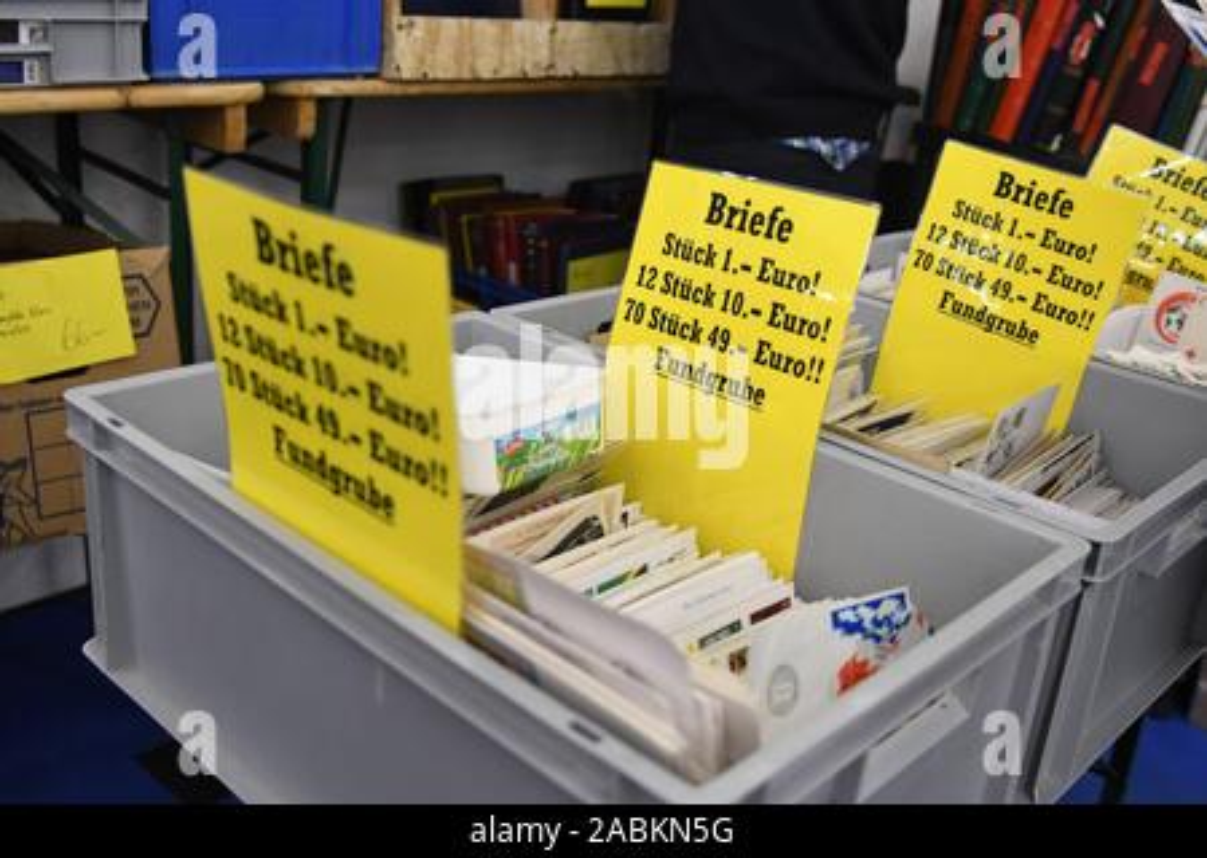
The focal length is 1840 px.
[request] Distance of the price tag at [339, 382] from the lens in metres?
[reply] 1.01 m
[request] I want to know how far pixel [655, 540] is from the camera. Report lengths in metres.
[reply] 1.29 m
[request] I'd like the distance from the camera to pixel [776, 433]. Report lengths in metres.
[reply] 1.27 m
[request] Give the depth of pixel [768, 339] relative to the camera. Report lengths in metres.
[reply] 1.25 m
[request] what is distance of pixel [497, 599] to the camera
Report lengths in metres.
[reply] 1.04 m
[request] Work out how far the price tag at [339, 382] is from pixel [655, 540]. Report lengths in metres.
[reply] 0.34 m
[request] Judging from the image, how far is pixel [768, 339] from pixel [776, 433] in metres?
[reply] 0.07 m
